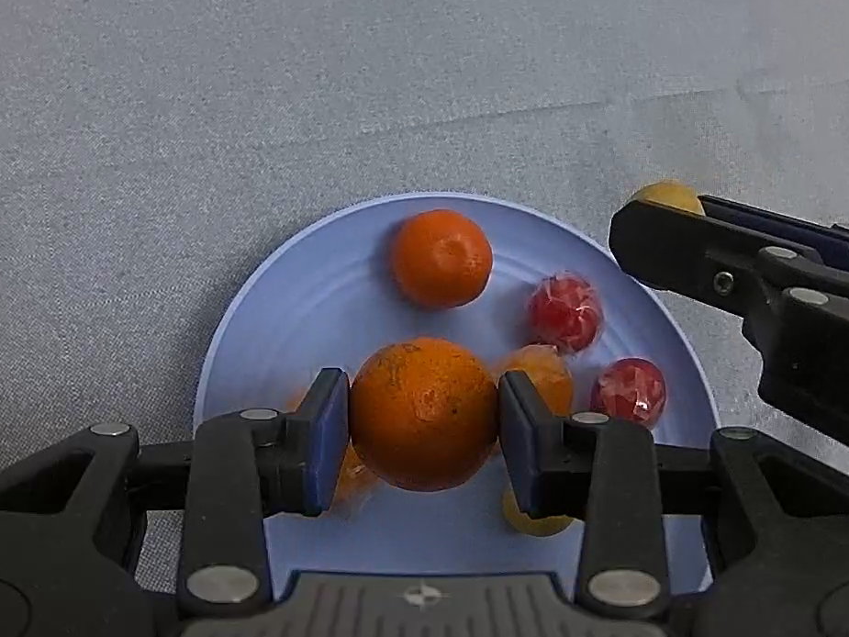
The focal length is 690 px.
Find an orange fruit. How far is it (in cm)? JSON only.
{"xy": [425, 405], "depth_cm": 12.4}
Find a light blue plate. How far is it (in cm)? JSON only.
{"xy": [322, 302], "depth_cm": 25.2}
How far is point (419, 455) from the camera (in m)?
0.123
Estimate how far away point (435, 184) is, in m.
0.309
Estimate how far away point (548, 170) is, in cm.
33.4
